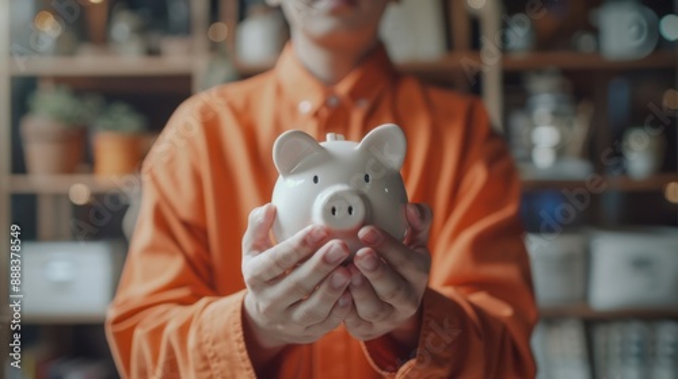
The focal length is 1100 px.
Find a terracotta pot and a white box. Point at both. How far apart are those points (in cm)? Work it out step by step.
Terracotta pot: pixel (50, 145), depth ≈ 274.4 cm
White box: pixel (69, 278), depth ≈ 260.8 cm
Gap in the image plane ≈ 33.1 cm
Depth gap = 274.4 − 260.8 = 13.6 cm
Distance = √(gap in the image plane² + depth gap²) = √(33.1² + 13.6²) = 35.8 cm
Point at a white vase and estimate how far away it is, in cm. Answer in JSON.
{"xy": [261, 37], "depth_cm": 271.5}
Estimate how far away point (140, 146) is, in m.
2.771
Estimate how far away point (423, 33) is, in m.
2.747
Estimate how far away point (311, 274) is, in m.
1.411
